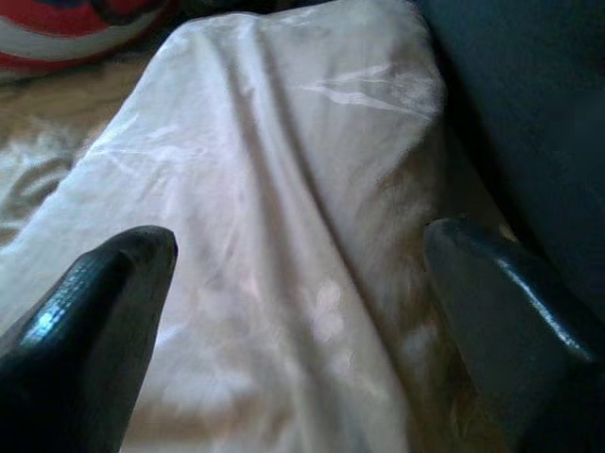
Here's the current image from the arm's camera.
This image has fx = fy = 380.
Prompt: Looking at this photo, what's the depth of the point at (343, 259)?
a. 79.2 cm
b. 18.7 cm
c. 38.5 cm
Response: b. 18.7 cm

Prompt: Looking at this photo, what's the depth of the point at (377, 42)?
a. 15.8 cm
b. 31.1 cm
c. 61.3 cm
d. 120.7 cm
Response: b. 31.1 cm

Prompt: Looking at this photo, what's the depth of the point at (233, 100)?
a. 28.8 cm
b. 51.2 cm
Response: a. 28.8 cm

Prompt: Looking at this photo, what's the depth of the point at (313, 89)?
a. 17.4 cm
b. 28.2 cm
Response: b. 28.2 cm

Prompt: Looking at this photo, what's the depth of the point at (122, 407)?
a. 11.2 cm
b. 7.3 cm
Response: b. 7.3 cm

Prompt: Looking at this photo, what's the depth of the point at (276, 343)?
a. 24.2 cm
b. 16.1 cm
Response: b. 16.1 cm

